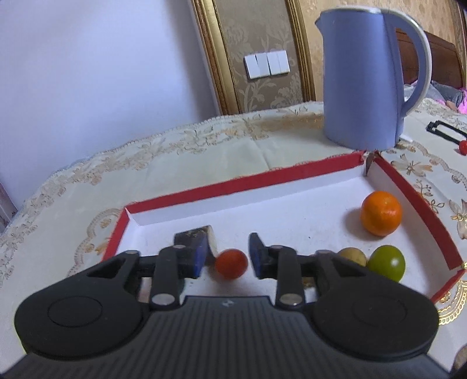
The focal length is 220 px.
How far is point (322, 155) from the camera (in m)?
0.313
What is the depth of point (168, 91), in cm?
77.2
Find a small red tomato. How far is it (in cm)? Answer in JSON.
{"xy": [231, 264], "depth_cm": 16.2}
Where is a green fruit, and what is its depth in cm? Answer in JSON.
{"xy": [387, 262], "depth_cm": 12.2}
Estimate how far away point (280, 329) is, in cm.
4.9
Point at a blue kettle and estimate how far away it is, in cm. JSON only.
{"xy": [365, 76], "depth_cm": 23.8}
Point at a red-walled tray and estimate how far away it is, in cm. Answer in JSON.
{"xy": [321, 168], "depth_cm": 23.8}
